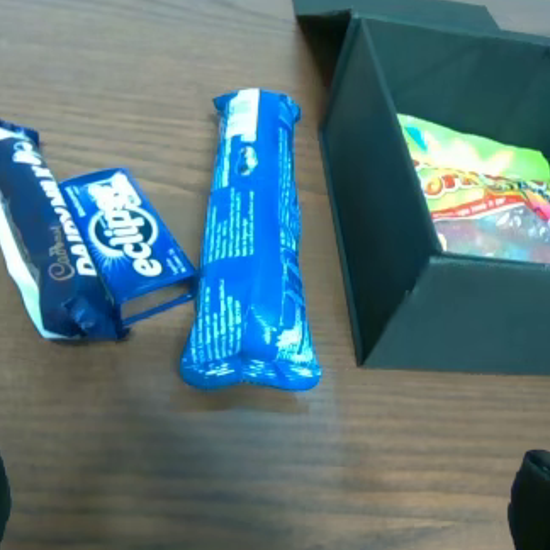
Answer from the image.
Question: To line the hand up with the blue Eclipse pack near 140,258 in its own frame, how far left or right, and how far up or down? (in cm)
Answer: Shift 5.1cm left and 2.6cm down.

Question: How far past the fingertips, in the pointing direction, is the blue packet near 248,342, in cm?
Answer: That'd be 11.7cm.

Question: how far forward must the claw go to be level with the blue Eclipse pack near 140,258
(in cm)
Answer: Approx. 15.4cm.

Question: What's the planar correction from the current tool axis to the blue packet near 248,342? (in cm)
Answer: Go 0.2cm left and 4.6cm down.

